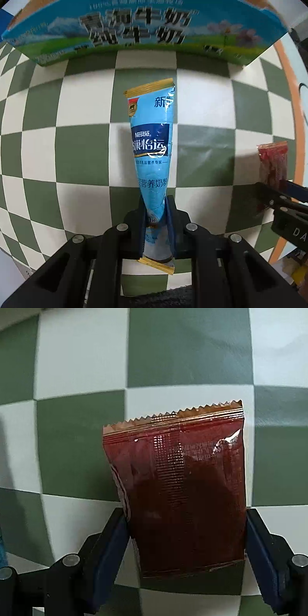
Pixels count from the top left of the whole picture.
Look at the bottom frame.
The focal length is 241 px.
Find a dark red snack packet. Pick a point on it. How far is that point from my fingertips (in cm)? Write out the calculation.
Where the fingertips would meet: at (186, 518), depth ≈ 12.9 cm
Dark red snack packet: at (183, 491), depth ≈ 10.2 cm
Forward = object depth - fingertip depth = 10.2 - 12.9 = -2.7 cm
Right of the fingertips ≈ -0.2 cm
Down from the fingertips ≈ -2.0 cm
Distance = sqrt(forward^2 + right^2 + down^2) = sqrt((-2.7)^2 + (-0.2)^2 + (-2.0)^2) = 3.4 cm
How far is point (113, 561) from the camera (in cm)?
8.5
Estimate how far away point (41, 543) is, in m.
0.166
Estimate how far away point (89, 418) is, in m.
0.144
